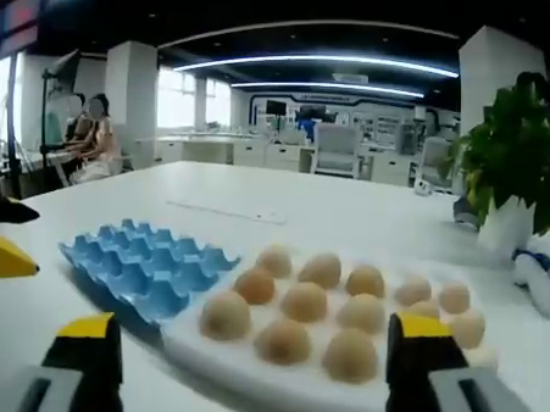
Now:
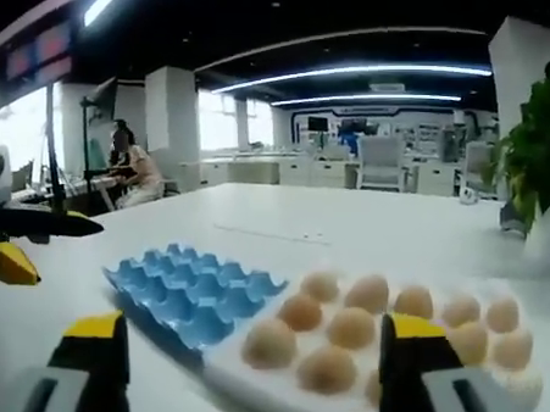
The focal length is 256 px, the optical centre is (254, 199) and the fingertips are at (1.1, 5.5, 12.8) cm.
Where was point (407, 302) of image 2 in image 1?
[360, 281]
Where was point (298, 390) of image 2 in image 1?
[255, 361]
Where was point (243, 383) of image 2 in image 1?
[201, 355]
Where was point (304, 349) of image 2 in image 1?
[258, 321]
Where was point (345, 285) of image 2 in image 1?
[299, 262]
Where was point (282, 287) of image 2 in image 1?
[235, 262]
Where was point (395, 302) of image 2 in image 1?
[347, 280]
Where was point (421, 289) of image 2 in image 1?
[373, 269]
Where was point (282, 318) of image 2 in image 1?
[236, 291]
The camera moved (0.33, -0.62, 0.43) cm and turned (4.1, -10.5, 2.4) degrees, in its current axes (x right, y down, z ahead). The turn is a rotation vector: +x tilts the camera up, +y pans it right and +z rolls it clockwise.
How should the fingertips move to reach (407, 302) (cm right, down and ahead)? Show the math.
Match in image 1: (360, 281)
Lens distortion: too large to triangulate
Estimated depth: about 18.6 cm
Right of the camera: about 13.7 cm
Down from the camera: about 9.3 cm
From the fingertips = (right, down, depth) - fingertips = (13.7, 9.3, 18.6) - (1.1, 5.5, 12.8) = (12.6, 3.8, 5.8) cm
Is that point where the fingertips would close? no
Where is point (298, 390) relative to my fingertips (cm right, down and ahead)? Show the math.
Match in image 1: (255, 361)
Lens distortion: too large to triangulate
Estimated depth: about 13.3 cm
Right of the camera: about 2.9 cm
Down from the camera: about 12.7 cm
From the fingertips = (right, down, depth) - fingertips = (2.9, 12.7, 13.3) - (1.1, 5.5, 12.8) = (1.8, 7.2, 0.5) cm
Is that point where the fingertips would close? no
